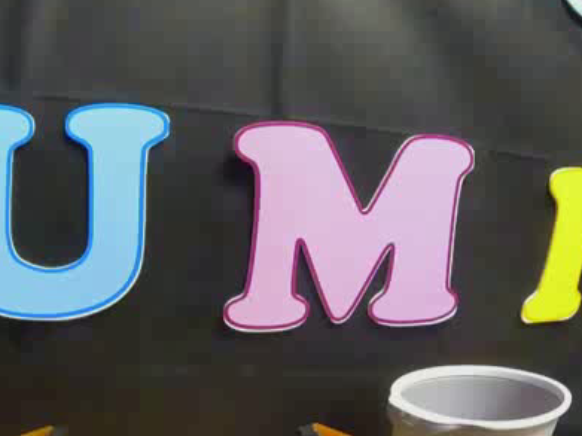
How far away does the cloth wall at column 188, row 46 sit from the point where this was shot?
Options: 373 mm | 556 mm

556 mm

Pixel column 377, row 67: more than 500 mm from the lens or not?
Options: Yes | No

Yes

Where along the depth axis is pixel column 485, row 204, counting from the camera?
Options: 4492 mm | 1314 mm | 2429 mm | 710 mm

710 mm

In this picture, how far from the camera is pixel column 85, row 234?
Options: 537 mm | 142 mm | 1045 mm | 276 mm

537 mm

